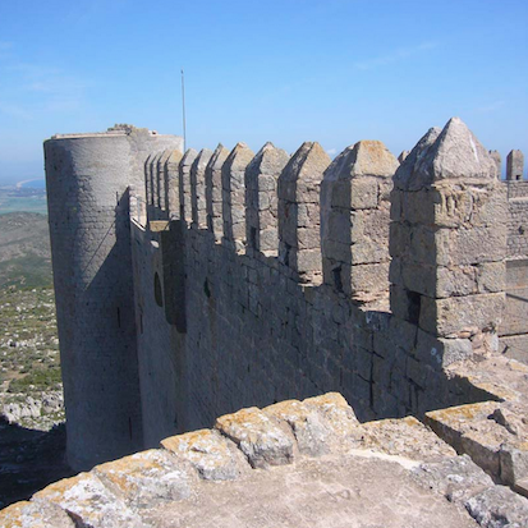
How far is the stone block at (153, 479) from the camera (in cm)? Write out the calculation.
Edge pixels: (94, 469), (199, 481)
True size ≈ 34.0 cm
Size in pixels = sqrt((199 - 94)^2 + (481 - 469)^2) = 106 px
Focal length ≈ 640 px
Distance from the camera = focal length * true size / size in pixels = 640 * 34.0 / 106 = 205.3 cm
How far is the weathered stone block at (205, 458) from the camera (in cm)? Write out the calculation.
Edge pixels: (160, 442), (251, 469)
True size ≈ 32.8 cm
Size in pixels = sqrt((251 - 160)^2 + (469 - 442)^2) = 95 px
Distance from the camera = focal length * true size / size in pixels = 640 * 32.8 / 95 = 221.0 cm
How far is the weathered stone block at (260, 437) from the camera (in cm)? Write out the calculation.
Edge pixels: (236, 411), (288, 463)
True size ≈ 26.3 cm
Size in pixels = sqrt((288 - 236)^2 + (463 - 411)^2) = 74 px
Distance from the camera = focal length * true size / size in pixels = 640 * 26.3 / 74 = 227.5 cm
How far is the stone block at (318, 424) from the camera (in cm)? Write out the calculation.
Edge pixels: (262, 409), (361, 440)
True size ≈ 39.6 cm
Size in pixels = sqrt((361 - 262)^2 + (440 - 409)^2) = 104 px
Distance from the camera = focal length * true size / size in pixels = 640 * 39.6 / 104 = 243.7 cm
